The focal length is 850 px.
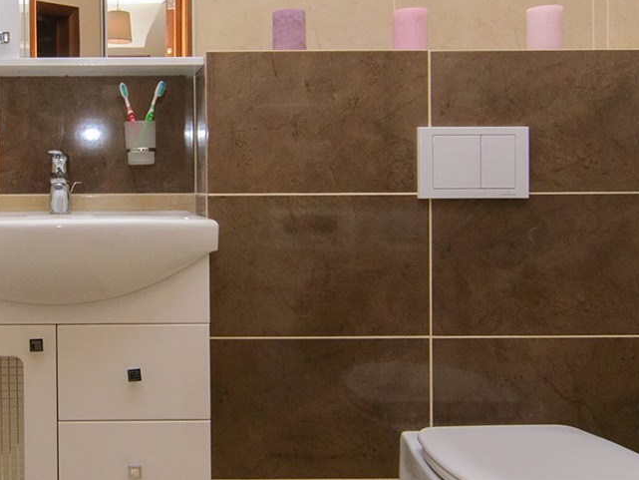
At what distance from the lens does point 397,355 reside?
1.76m

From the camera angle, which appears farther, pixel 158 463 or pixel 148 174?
pixel 148 174

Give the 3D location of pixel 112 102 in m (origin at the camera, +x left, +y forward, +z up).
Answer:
(0.48, 1.91, 0.32)

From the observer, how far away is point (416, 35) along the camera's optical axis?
1.79m

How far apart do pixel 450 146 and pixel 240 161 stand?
42cm

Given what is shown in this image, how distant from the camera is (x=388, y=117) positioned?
172cm

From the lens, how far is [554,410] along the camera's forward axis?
1.83 meters

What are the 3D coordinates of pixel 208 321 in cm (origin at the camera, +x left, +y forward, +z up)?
(21, 159, -15)

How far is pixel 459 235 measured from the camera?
1.77 metres

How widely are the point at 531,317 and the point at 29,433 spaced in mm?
1015

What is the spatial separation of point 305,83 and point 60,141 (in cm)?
60

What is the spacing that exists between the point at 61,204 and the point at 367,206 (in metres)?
0.66

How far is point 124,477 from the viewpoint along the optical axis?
156 cm

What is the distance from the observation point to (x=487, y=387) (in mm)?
1802

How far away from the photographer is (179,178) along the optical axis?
1.95 metres

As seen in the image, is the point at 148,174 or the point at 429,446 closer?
the point at 429,446

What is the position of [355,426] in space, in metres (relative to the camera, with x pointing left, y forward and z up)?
(-0.07, 1.76, -0.37)

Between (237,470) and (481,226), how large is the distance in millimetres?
696

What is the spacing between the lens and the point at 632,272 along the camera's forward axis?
183 centimetres

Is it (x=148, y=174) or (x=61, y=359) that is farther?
(x=148, y=174)

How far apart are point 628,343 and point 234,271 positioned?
2.67ft
